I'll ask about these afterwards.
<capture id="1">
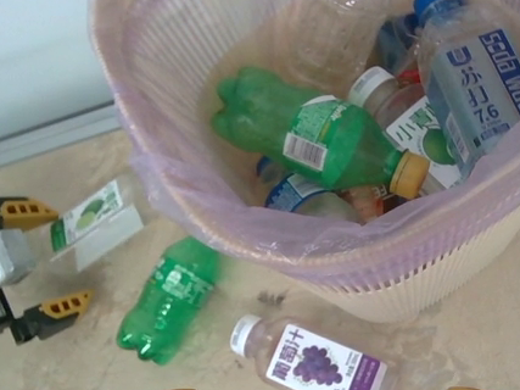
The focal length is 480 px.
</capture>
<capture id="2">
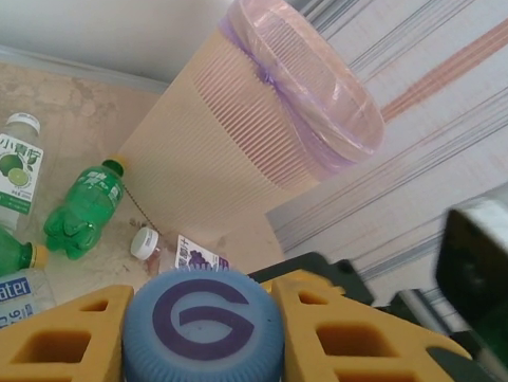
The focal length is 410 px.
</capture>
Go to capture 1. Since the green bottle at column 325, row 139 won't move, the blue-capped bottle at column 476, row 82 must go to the left in the image to meet it.
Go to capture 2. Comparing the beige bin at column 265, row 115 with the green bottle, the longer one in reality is the beige bin.
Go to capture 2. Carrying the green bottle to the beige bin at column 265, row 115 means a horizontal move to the right in the frame.
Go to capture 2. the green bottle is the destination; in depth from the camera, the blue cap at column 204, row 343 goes farther
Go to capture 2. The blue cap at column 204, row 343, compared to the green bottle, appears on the right side in the image.
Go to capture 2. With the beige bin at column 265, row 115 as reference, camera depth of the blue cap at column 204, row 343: closer.
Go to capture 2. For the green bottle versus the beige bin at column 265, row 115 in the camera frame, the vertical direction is down.
